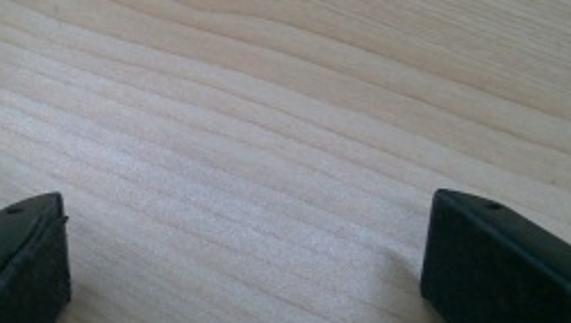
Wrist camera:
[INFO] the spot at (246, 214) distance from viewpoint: 0.112 meters.
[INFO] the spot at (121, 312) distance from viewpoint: 0.095 meters.
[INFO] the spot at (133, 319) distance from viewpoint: 0.095 meters.
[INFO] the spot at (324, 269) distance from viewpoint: 0.107 meters.
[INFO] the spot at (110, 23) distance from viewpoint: 0.138 meters.
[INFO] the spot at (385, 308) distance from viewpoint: 0.105 meters.
